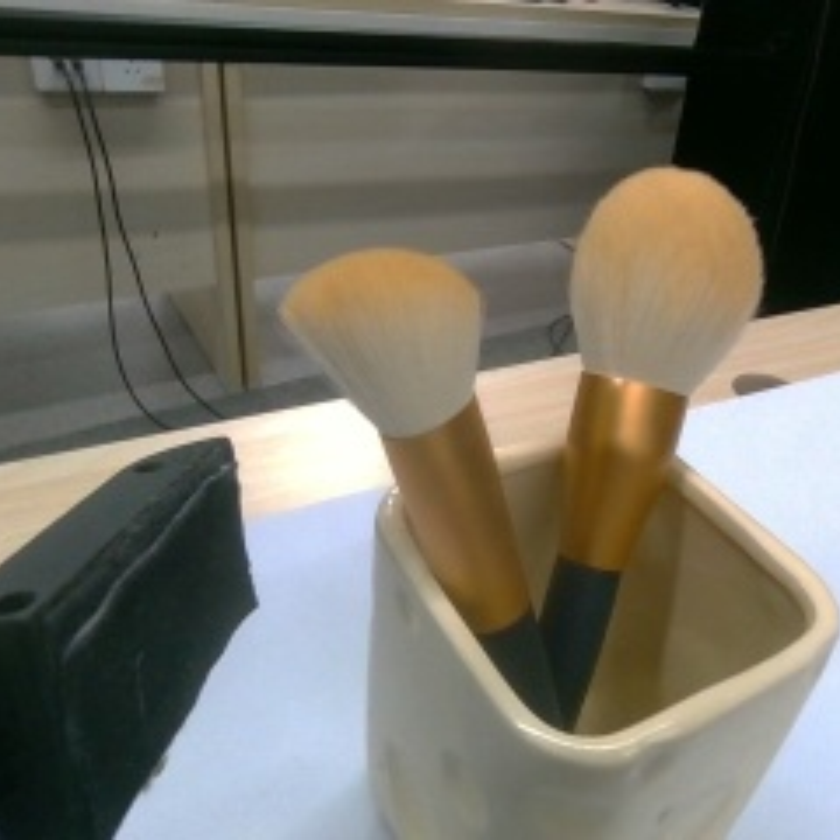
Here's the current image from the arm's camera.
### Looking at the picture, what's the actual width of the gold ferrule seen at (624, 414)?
2.3 centimetres.

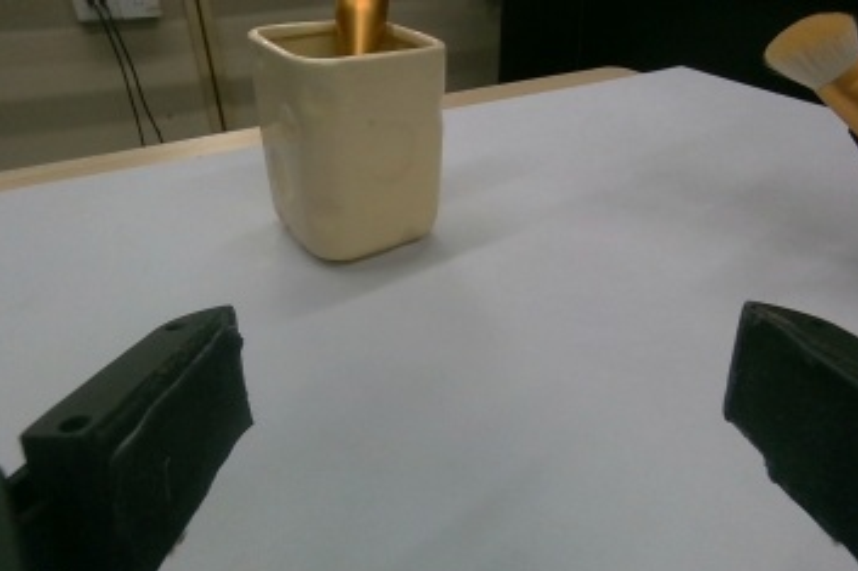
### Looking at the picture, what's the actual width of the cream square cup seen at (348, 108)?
9.4 centimetres.

